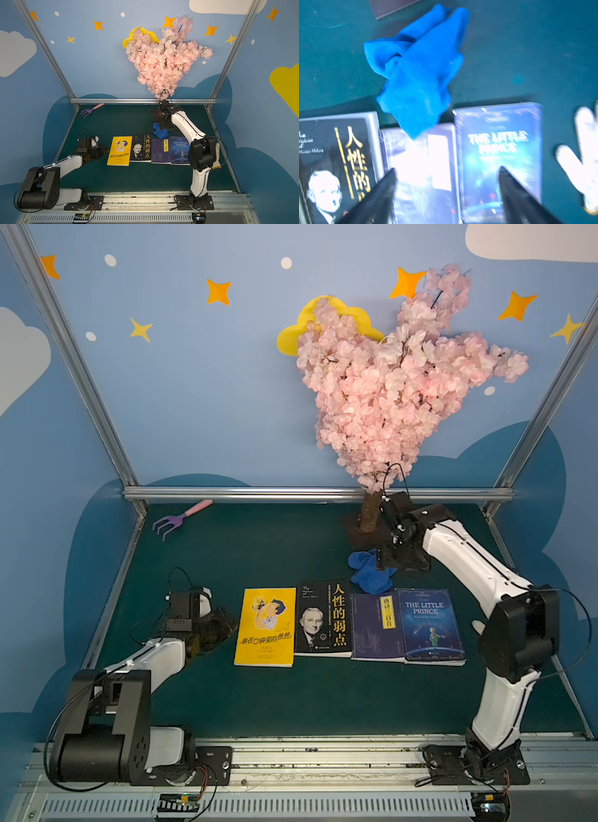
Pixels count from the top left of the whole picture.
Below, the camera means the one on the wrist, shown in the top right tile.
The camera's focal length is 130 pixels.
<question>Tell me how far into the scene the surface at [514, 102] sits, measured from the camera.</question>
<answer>0.231 metres from the camera.</answer>
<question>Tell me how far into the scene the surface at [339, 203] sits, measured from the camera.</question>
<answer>0.209 metres from the camera.</answer>
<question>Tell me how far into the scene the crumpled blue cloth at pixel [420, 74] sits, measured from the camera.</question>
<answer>0.148 metres from the camera.</answer>
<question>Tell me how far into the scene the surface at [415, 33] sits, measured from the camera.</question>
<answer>0.165 metres from the camera.</answer>
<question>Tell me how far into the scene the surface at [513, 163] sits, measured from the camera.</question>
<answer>0.235 metres from the camera.</answer>
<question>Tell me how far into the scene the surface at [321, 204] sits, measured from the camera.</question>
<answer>0.208 metres from the camera.</answer>
